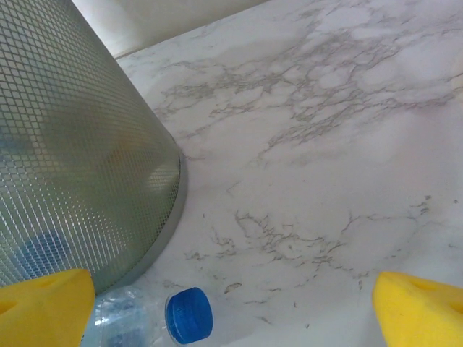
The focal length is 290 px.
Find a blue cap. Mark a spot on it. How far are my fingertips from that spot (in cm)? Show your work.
Where the fingertips would meet: pixel (233, 285), depth ≈ 9.3 cm
Blue cap: pixel (189, 312), depth ≈ 17.7 cm
Forward = object depth - fingertip depth = 17.7 - 9.3 = 8.4 cm
Right of the fingertips ≈ -2.7 cm
Down from the fingertips ≈ 4.9 cm
Straight-line distance = √(forward² + right² + down²) = √(8.4² + (-2.7)² + 4.9²) = 10.1 cm
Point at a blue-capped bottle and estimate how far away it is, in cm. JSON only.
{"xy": [129, 317], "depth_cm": 21.7}
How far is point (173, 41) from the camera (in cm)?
45.0
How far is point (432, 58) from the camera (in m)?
0.259
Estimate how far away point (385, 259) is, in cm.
19.1
